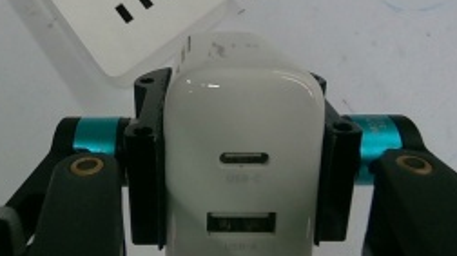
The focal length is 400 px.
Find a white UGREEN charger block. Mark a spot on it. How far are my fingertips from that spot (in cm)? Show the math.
Where the fingertips would meet: at (215, 108), depth ≈ 11.2 cm
White UGREEN charger block: at (245, 100), depth ≈ 7.3 cm
Forward = object depth − fingertip depth = 7.3 − 11.2 = -3.9 cm
Right of the fingertips ≈ 0.3 cm
Down from the fingertips ≈ -0.4 cm
Distance = √(forward² + right² + down²) = √((-3.9)² + 0.3² + (-0.4)²) = 3.9 cm
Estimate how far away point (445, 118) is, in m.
0.232
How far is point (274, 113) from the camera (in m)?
0.074
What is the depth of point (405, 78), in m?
0.239
